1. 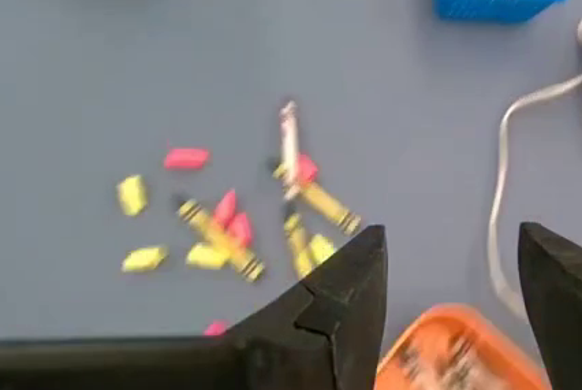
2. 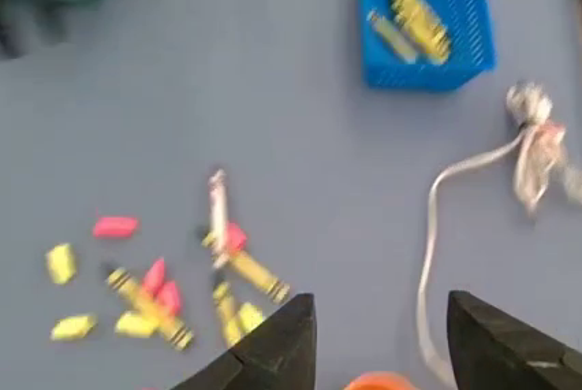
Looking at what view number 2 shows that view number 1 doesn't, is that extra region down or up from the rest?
up

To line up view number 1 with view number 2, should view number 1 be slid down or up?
down

